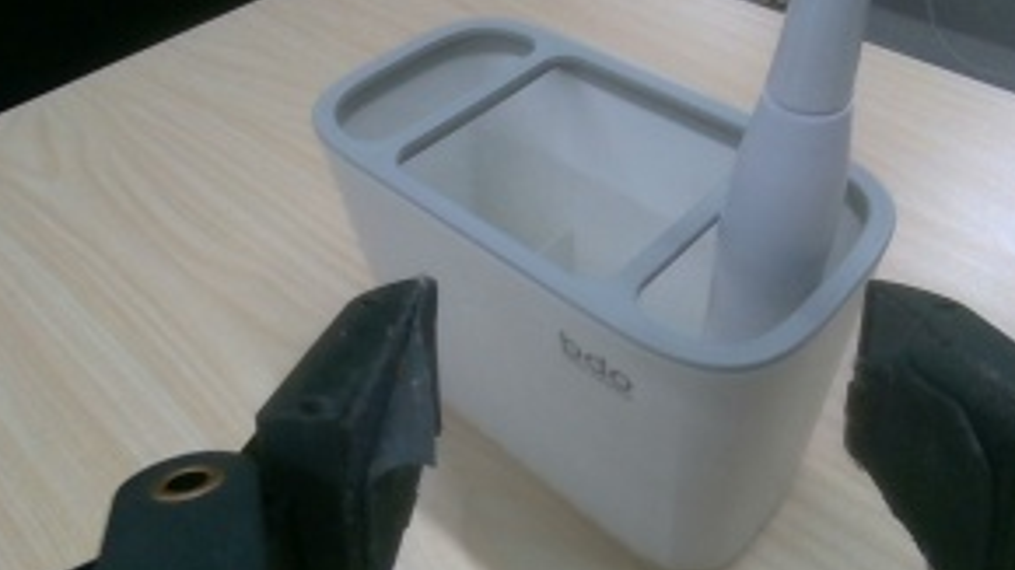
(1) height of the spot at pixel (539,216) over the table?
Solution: The spot at pixel (539,216) is 41 mm above the table.
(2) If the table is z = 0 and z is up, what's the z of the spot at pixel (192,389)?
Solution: Measured up from the table, the spot at pixel (192,389) is at 0 mm.
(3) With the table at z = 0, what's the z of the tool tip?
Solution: The tool tip's height over the table is 145 mm.
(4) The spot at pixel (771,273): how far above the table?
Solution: The spot at pixel (771,273) is 114 mm above the table.
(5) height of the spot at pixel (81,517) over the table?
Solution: Measured up from the table, the spot at pixel (81,517) is at 0 mm.
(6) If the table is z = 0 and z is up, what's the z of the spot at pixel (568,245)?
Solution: Measured up from the table, the spot at pixel (568,245) is at 35 mm.
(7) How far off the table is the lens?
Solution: The camera is 232 mm above the table.
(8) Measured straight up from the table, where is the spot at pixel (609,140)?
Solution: The spot at pixel (609,140) is 87 mm above the table.
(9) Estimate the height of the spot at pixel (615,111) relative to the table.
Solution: The spot at pixel (615,111) is 98 mm above the table.
